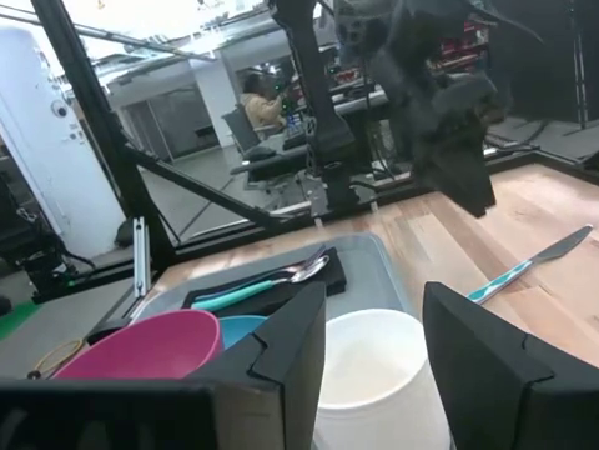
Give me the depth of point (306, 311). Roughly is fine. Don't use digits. Nine centimetres
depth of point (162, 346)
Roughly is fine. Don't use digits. Thirty-eight centimetres
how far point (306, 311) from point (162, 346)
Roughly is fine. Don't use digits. Thirty-three centimetres
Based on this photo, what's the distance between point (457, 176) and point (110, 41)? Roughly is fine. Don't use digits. Four hundred seventy-four centimetres
